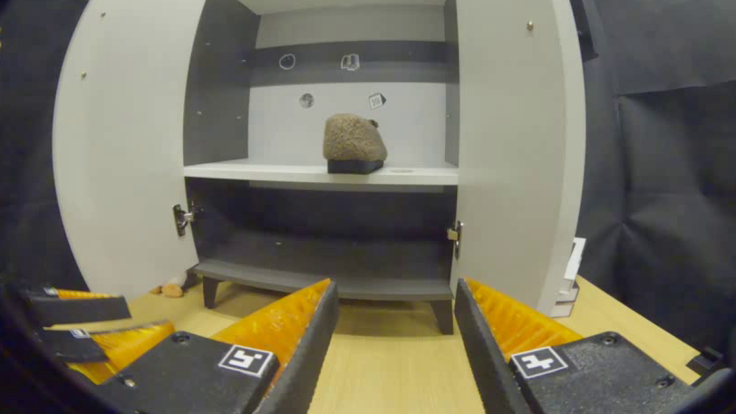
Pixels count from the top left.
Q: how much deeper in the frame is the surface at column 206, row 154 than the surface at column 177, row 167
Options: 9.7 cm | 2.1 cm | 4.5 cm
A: 9.7 cm
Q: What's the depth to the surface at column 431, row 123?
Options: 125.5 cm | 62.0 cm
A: 62.0 cm
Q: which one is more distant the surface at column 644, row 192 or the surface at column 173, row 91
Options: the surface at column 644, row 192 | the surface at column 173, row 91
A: the surface at column 644, row 192
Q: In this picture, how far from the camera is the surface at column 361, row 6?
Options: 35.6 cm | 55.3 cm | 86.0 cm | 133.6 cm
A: 55.3 cm
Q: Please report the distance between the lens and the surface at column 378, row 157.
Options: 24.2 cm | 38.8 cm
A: 38.8 cm
